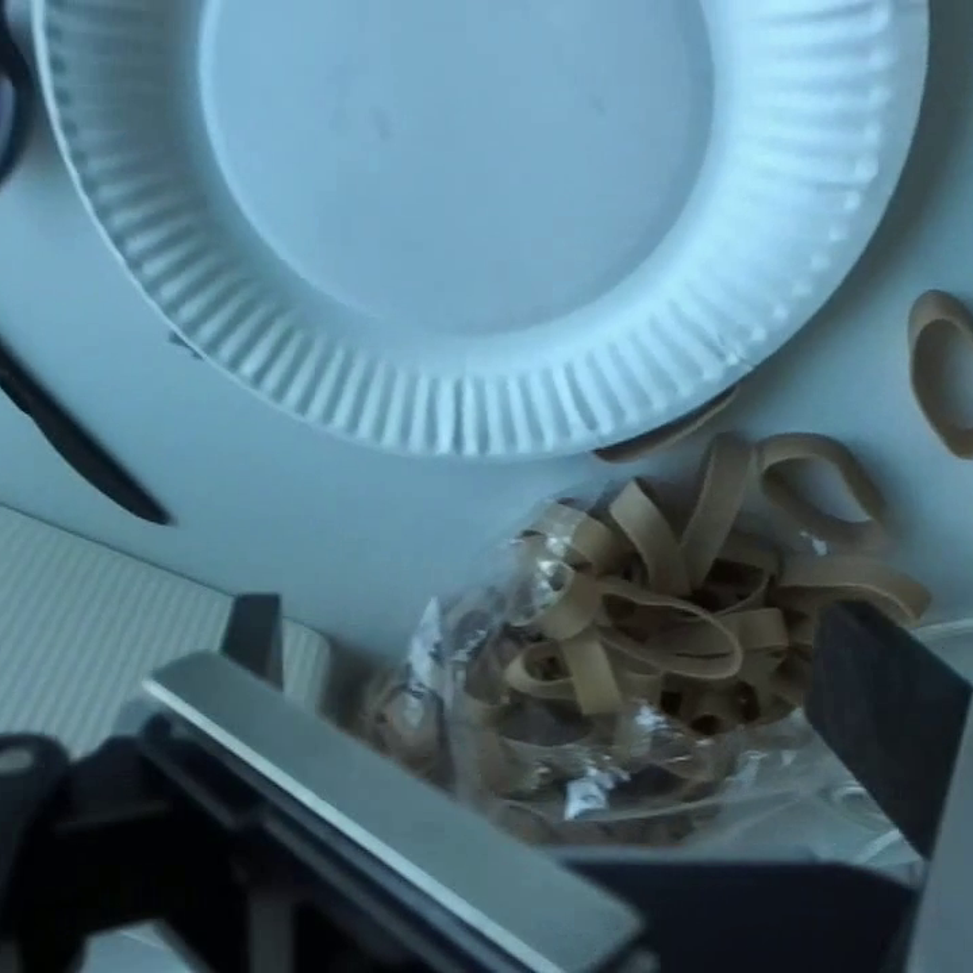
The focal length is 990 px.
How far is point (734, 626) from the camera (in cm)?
33.5
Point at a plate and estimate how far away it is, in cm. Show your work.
Pixel: (461, 162)
Edges: (99, 230), (875, 230)
Size in the image = 875 - 99 = 776 px
Physical size ≈ 21.6 cm
Depth = focal length · physical size / size in the image = 990 · 21.6 / 776 = 27.6 cm
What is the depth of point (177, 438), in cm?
40.1
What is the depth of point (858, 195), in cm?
24.8
